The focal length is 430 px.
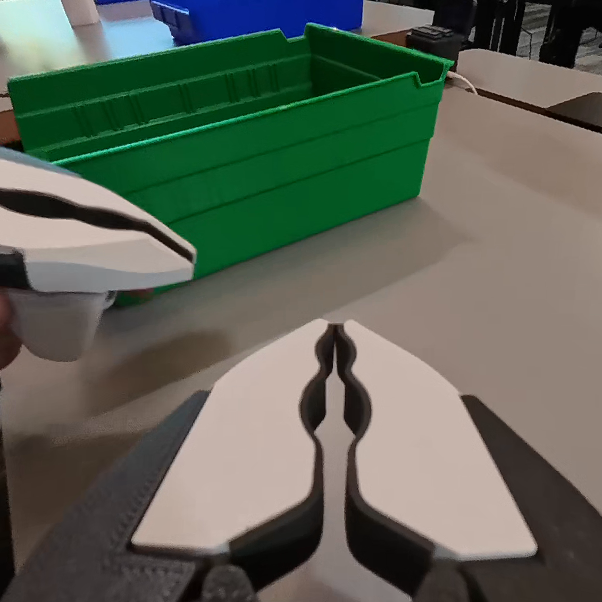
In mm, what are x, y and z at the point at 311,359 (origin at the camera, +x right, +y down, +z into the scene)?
(3, 16, 107)

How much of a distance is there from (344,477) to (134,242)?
134 millimetres

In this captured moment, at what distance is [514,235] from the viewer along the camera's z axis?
12.84 inches

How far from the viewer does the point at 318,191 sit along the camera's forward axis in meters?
0.329

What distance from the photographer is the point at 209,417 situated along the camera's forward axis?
0.089 metres

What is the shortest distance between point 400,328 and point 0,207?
0.660 ft

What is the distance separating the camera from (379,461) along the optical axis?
7.6cm

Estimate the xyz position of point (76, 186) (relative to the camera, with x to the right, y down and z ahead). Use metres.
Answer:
(-0.087, -0.043, 0.185)

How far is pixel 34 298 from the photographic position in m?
0.166

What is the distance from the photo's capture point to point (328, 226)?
35.6 centimetres

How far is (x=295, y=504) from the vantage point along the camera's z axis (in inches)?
2.68

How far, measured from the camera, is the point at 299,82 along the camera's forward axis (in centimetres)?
48.4

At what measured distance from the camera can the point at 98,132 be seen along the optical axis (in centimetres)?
42.4

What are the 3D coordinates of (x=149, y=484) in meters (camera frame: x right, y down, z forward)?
(-0.026, 0.032, 0.074)
